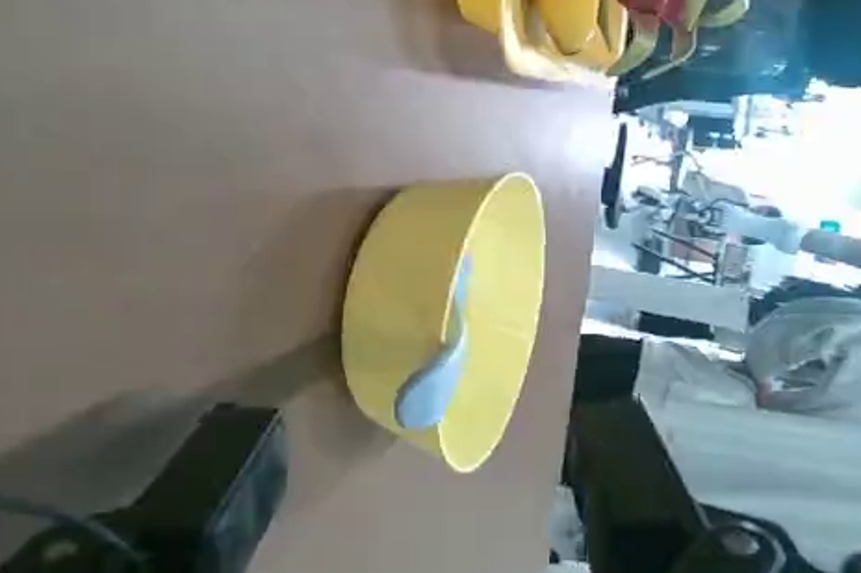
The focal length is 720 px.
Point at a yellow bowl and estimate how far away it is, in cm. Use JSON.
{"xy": [386, 323], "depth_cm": 24.6}
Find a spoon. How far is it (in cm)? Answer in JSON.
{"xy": [427, 394], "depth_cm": 20.2}
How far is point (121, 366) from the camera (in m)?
0.171
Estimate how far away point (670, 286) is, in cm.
223.8
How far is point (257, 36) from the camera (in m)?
0.201
